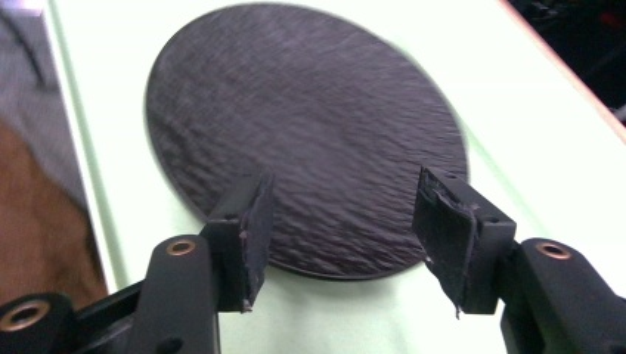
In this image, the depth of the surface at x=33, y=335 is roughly 5.2 centimetres.
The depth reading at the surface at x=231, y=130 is 19.2 centimetres.
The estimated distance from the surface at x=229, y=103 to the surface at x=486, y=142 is 22.1 centimetres.
